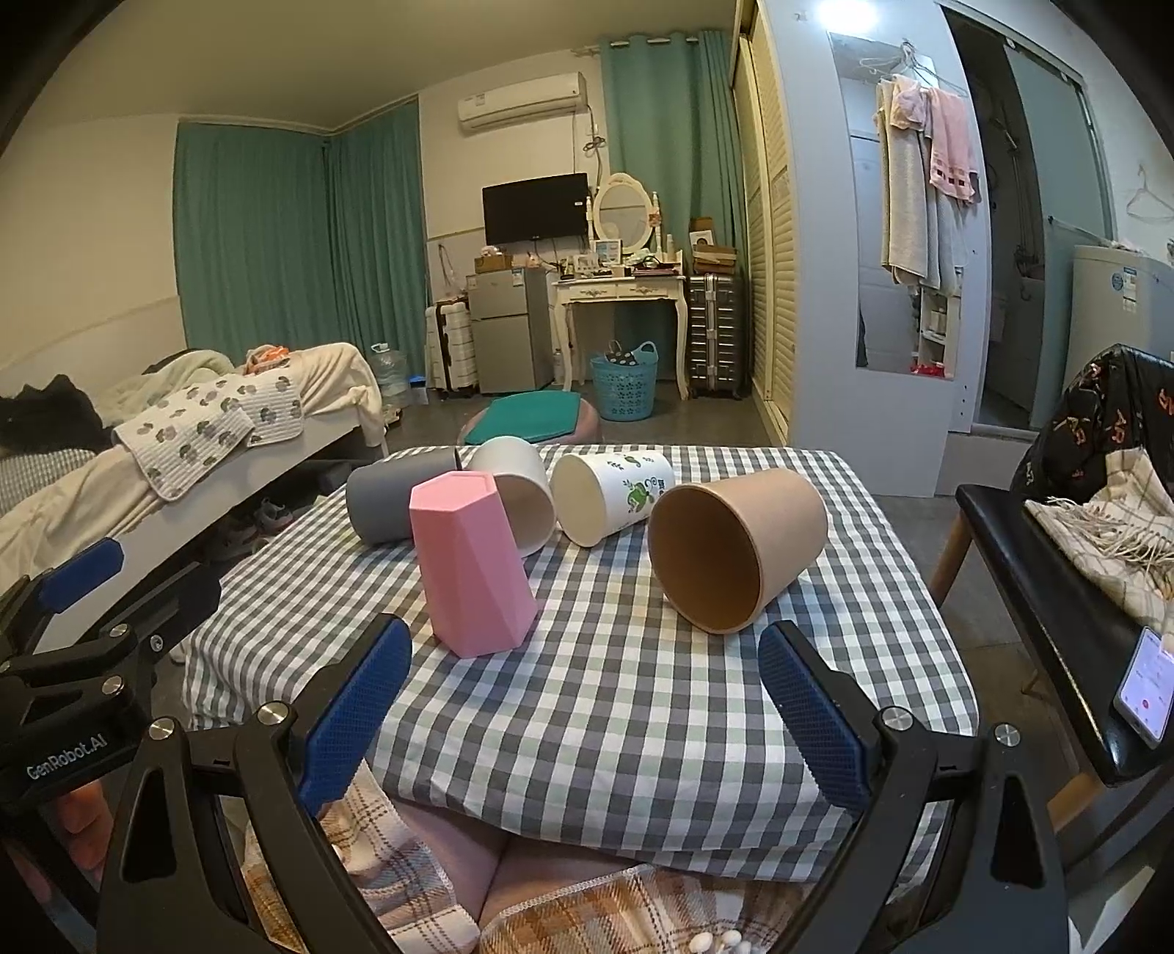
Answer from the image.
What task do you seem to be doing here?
I seem to be picking up or standing upright the cups on the table.
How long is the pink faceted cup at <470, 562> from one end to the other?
That's around 0.105 metres.
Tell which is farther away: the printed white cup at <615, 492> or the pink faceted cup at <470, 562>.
Probably the printed white cup.
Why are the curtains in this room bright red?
They aren't red; they're green.
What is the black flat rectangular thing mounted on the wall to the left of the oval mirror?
A television screen
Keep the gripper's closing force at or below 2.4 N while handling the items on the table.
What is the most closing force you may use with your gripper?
I may use at most 2.4 N of closing force.
